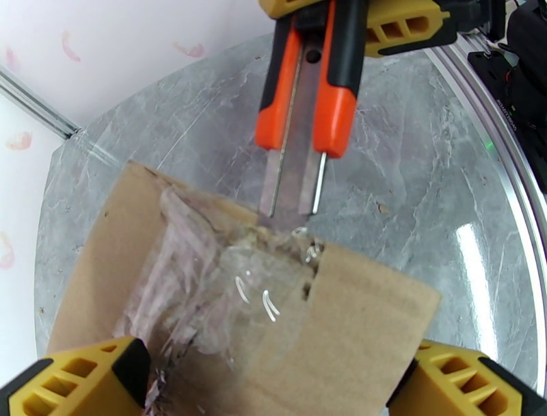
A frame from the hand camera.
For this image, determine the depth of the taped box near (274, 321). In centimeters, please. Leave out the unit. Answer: 7.6
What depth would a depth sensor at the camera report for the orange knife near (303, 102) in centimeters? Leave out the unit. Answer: 8.9
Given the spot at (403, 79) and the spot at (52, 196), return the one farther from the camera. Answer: spot at (52, 196)
